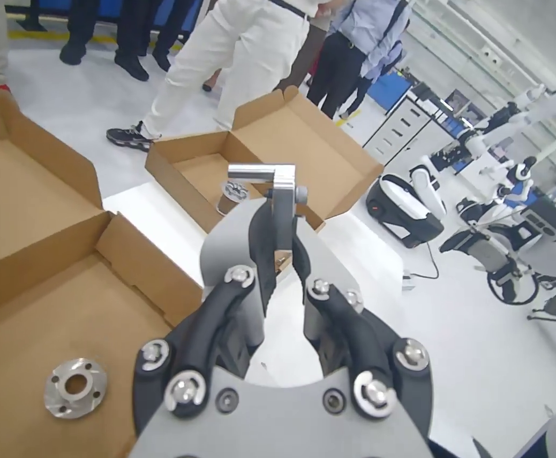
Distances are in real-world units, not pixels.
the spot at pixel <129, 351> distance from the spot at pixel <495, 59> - 5.568m.
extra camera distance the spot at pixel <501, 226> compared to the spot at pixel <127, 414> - 0.164m.
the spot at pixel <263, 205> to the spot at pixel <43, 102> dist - 1.657m.
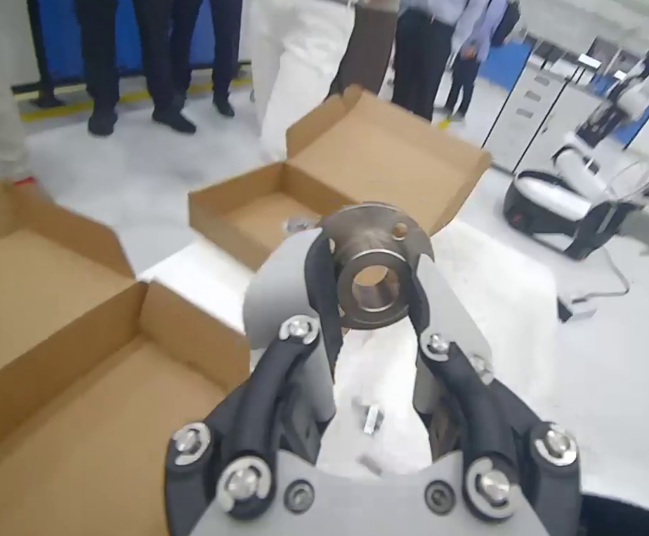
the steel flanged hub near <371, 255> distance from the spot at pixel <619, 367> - 1.876m.
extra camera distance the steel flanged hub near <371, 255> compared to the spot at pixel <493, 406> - 0.056m.
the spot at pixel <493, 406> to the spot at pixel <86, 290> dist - 0.413m.
